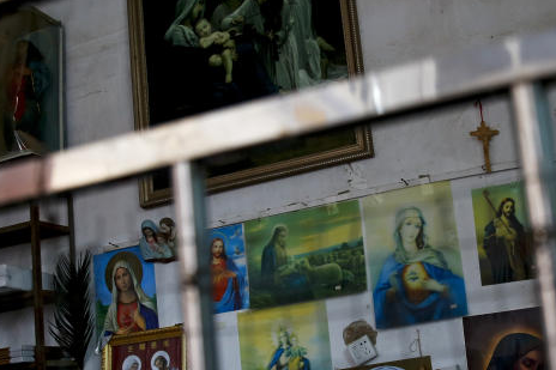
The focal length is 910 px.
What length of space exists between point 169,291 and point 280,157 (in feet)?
2.77

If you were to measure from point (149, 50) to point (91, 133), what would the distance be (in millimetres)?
528

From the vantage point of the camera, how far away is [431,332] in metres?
3.83

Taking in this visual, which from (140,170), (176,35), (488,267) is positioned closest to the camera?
(140,170)

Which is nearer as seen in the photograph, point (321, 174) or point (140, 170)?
point (140, 170)

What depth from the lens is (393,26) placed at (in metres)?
4.18

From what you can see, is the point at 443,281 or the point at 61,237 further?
the point at 61,237

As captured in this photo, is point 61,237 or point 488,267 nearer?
point 488,267

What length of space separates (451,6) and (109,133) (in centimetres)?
188

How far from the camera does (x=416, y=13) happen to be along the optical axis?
163 inches

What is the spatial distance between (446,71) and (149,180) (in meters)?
3.75

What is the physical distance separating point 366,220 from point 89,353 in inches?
62.3

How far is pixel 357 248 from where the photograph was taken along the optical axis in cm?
404

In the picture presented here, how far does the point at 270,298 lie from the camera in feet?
13.8

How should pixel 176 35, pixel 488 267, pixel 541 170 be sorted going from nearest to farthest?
pixel 541 170 < pixel 488 267 < pixel 176 35

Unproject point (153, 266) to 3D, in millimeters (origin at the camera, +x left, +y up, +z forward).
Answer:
(599, -398, 4502)

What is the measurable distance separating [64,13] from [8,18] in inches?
11.0

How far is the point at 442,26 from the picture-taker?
4.08 metres

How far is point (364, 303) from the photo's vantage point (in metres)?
3.99

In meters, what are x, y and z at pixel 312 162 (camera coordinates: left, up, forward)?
(-0.16, 0.10, 4.17)

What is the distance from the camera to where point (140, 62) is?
472cm

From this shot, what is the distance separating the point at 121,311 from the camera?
455cm

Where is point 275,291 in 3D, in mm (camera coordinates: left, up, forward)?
(12, -492, 4206)
